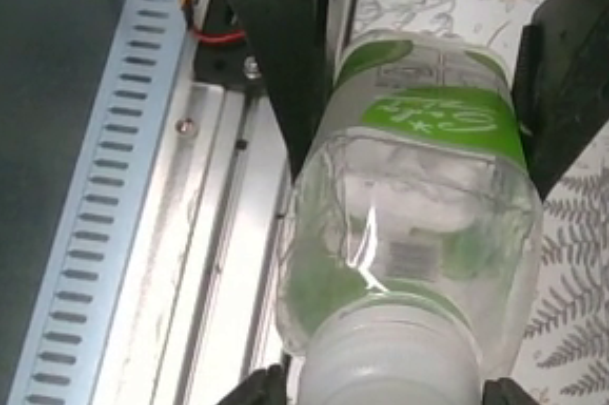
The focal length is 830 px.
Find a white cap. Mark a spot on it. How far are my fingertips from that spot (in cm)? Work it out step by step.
Where the fingertips would meet: pixel (382, 394), depth ~ 14.9 cm
White cap: pixel (390, 384), depth ~ 13.6 cm
Forward = object depth - fingertip depth = 13.6 - 14.9 = -1.3 cm
Right of the fingertips ~ 0.2 cm
Down from the fingertips ~ -0.3 cm
Total distance = sqrt(forward**2 + right**2 + down**2) = sqrt((-1.3)**2 + 0.2**2 + (-0.3)**2) = 1.3 cm
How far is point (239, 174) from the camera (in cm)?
45.7
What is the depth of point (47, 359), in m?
0.416
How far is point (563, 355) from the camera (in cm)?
43.5
